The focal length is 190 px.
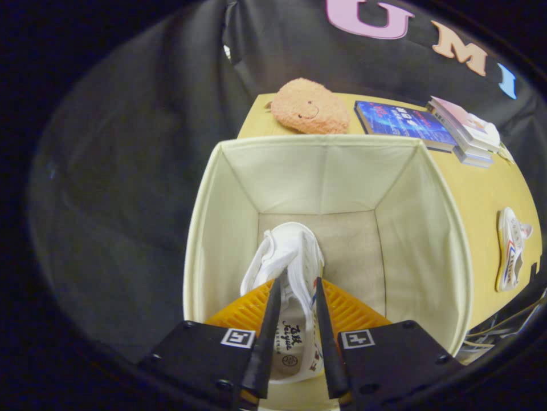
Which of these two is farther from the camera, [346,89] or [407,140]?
[346,89]

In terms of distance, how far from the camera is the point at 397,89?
18.72 inches

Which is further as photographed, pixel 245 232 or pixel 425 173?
pixel 245 232

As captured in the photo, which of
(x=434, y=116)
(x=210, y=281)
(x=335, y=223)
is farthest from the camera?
(x=434, y=116)

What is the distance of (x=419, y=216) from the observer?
150 mm

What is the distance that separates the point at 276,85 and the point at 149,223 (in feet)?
2.251

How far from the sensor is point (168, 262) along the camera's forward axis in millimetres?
397

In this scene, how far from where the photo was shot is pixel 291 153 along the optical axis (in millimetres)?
179

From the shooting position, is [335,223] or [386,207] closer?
[386,207]

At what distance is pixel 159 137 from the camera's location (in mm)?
434

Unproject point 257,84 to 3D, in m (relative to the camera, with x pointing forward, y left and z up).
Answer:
(0.595, 0.090, 0.546)

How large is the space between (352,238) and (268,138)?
20.6 centimetres

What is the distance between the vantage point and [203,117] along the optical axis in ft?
1.900

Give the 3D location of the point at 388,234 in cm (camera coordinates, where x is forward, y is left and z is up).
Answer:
(22.3, -16.0, -4.6)

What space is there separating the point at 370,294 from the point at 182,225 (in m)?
0.508

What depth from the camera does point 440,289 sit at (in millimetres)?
96

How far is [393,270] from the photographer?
0.656ft

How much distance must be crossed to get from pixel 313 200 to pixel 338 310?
0.187m

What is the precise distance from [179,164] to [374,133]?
55.6 centimetres

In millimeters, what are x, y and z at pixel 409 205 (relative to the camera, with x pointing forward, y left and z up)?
(170, -152, 2)

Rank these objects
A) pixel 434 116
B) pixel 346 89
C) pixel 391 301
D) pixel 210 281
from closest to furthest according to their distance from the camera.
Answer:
pixel 210 281, pixel 391 301, pixel 434 116, pixel 346 89

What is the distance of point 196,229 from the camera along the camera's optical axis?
139mm

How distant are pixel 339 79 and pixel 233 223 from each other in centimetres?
71.0
